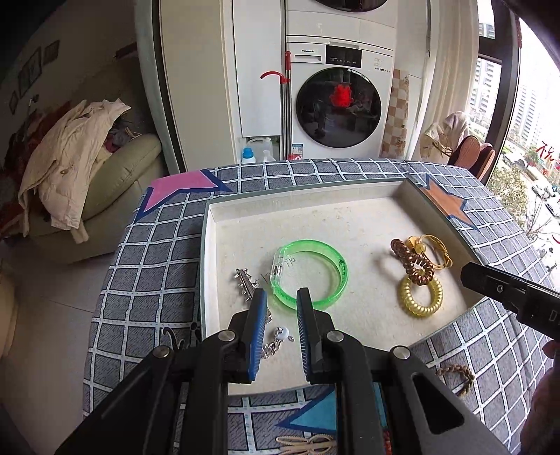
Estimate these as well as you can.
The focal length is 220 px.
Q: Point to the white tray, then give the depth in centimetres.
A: <210, 245>, 23 centimetres
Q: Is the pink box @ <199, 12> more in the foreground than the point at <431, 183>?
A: I don't see any pink box in this image.
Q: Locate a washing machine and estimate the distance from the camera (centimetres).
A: <340, 105>, 98 centimetres
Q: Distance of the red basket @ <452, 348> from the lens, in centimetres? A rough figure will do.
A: I can't spot any red basket.
